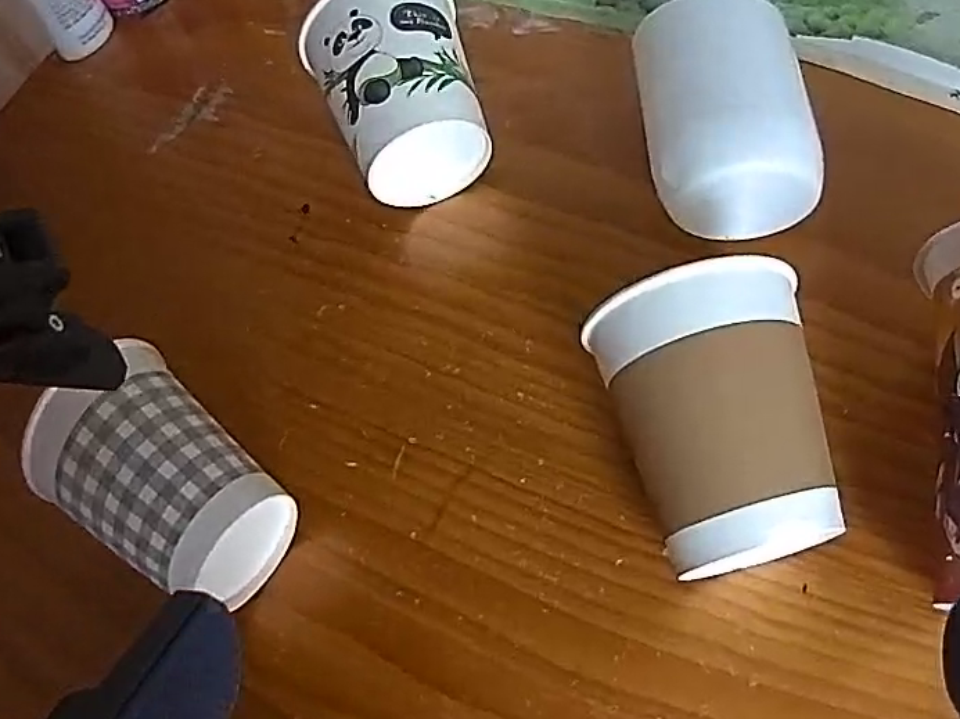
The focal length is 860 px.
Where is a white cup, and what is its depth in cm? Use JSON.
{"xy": [384, 49], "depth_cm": 32.1}
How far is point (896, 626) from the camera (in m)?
0.26
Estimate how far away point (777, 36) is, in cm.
31.9
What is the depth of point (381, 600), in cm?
28.1
